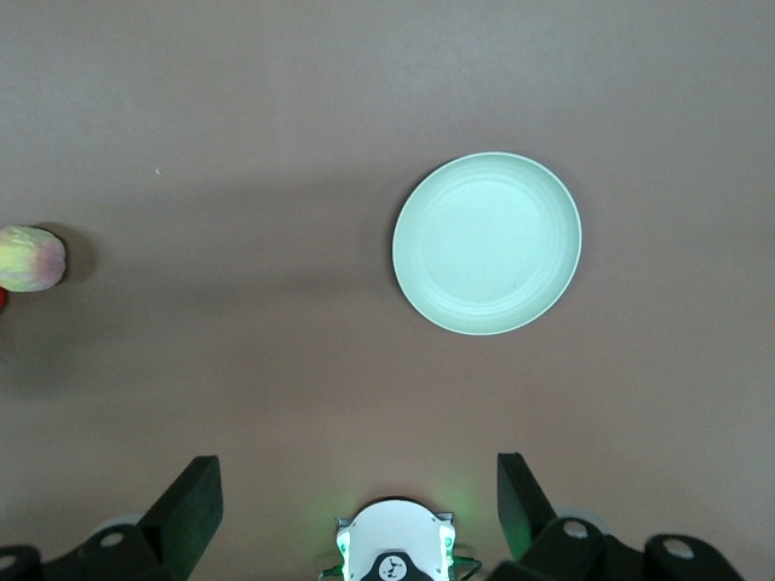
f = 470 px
How far must the end effector travel sideways and vertically to aim directly at the plate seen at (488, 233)? I need it in millimeters. No need to be exact.
Right 134 mm; up 84 mm.
How much farther forward along the approach axis is the plate than the fingertips? I need it in millimeters. No need to be exact.
414 mm.
